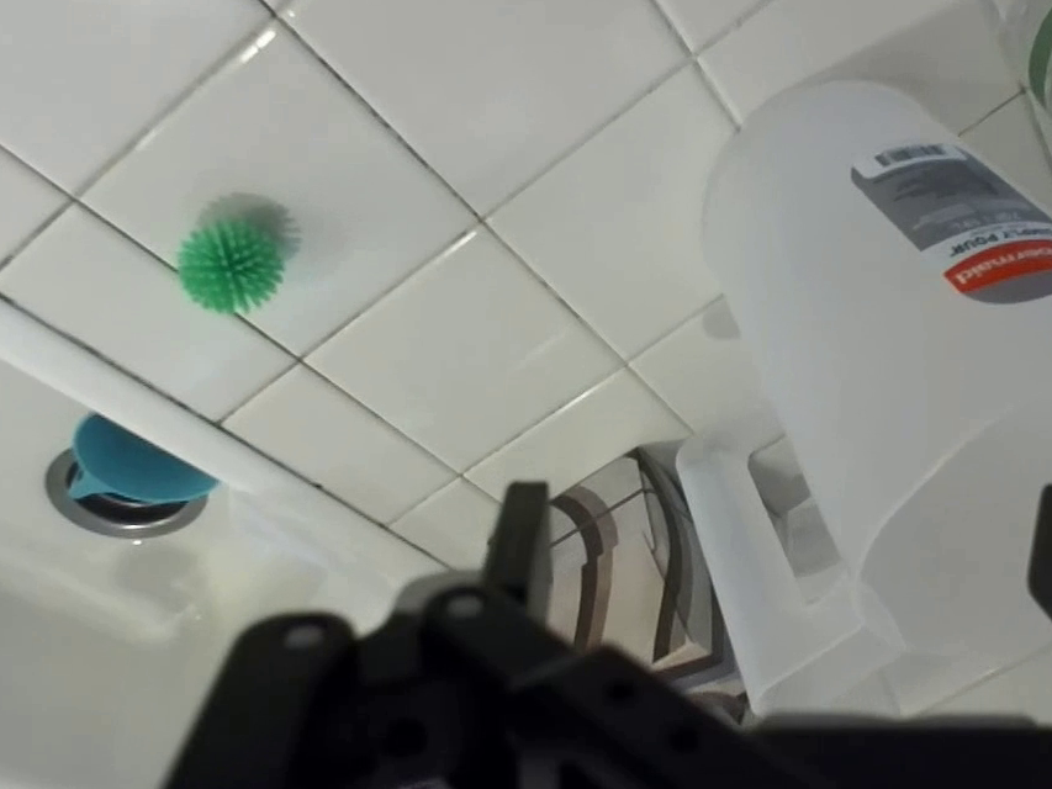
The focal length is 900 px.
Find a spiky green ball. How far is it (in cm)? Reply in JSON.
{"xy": [232, 257], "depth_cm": 35.2}
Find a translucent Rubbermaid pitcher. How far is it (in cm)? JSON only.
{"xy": [983, 376], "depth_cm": 24.4}
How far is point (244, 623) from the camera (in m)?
0.76
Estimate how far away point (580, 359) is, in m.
0.45
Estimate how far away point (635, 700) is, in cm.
9.1
